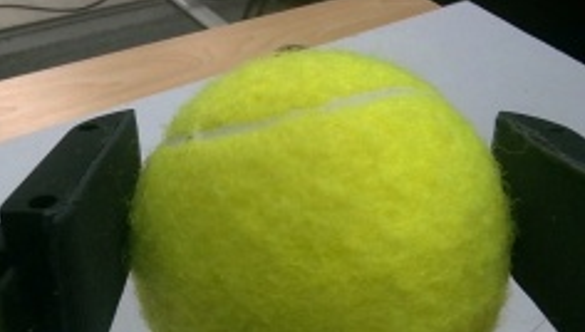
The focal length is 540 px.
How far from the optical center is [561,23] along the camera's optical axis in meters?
1.23

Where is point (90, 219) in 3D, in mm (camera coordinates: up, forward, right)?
(-8, 81, -31)

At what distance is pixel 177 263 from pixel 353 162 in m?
0.03

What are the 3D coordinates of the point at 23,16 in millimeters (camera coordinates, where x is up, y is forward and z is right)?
(512, 1844, -921)

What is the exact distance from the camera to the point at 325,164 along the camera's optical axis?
3.04 inches

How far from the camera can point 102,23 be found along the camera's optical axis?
6.195ft

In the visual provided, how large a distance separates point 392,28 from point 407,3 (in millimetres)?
131

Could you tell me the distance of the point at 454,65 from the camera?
1.760 ft

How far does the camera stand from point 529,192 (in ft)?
0.32

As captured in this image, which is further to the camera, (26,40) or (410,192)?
(26,40)

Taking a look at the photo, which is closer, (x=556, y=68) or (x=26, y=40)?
(x=556, y=68)

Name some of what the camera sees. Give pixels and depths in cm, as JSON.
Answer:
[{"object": "ball", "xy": [318, 246], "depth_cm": 7.6}]

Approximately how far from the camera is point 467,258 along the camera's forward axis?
8.2cm

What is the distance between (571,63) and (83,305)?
0.62 meters

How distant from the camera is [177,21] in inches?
78.28

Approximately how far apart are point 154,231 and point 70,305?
1.8 cm

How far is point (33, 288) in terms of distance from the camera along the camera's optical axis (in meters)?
0.07

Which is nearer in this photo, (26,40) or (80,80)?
(80,80)
